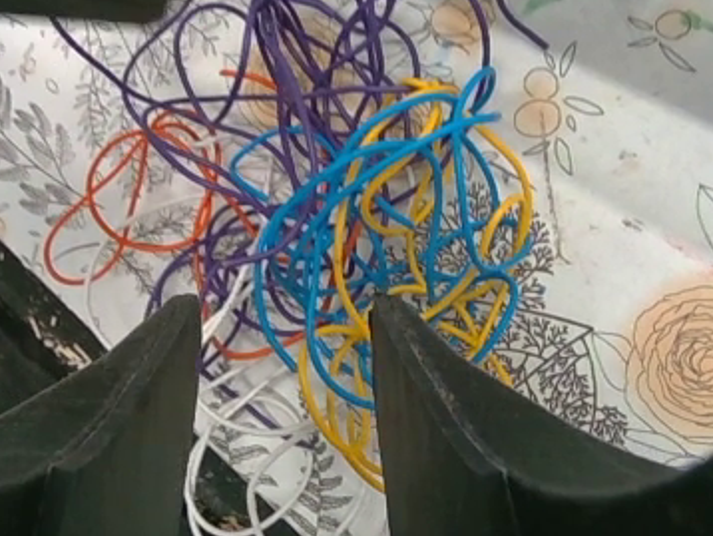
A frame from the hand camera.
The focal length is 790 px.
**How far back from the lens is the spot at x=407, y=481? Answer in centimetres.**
That's 10.7 cm.

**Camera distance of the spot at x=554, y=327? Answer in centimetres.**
21.5 cm from the camera.

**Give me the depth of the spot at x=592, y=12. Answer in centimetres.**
Approximately 21.8 cm.

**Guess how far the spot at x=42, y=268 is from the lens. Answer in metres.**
The camera is 0.286 m from the spot at x=42, y=268.

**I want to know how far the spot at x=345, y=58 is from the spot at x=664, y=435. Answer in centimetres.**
I'd say 13.7 cm.

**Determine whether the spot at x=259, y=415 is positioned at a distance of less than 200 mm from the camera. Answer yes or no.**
no

